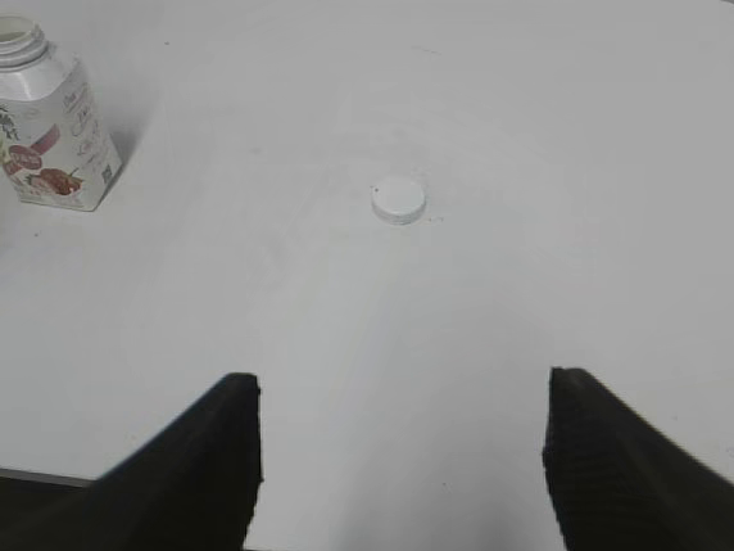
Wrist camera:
Input: In the direction the fingers point, how far is the white ribbed cap at (23, 44) ahead of the jaws (inches)? Return JSON.
Output: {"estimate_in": 11.2}
Input: My fingers vs the white ribbed cap at (23, 44): how far apart, left to right (inches)? Return JSON. Positive means right.
Output: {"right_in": -8.3}
Input: in my own camera frame should I move up or down so I'm pointing straight at the white ribbed cap at (23, 44)
Return JSON.
Output: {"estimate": "up"}
Input: How much space is there between your fingertips and the bottle (inches)? Return JSON.
Output: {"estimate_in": 14.5}
